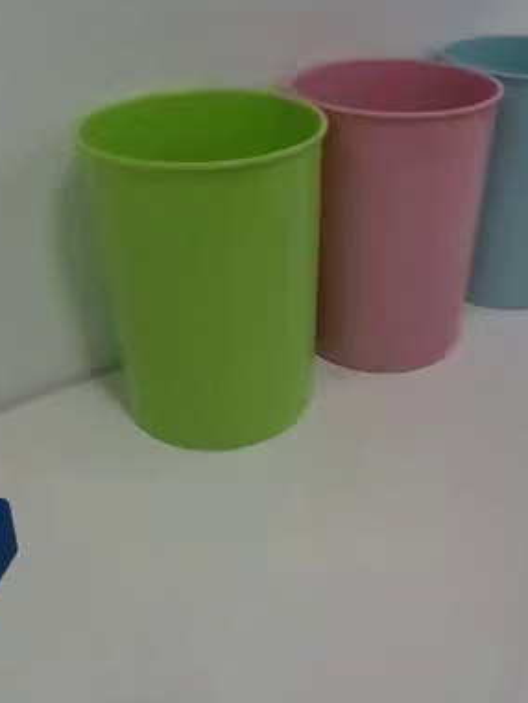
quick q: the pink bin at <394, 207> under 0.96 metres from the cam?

Yes.

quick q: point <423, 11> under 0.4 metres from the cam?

No.

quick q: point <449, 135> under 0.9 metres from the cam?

Yes.

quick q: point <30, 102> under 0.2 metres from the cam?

No.

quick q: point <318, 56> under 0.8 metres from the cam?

Yes.

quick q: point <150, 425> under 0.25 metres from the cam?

No.

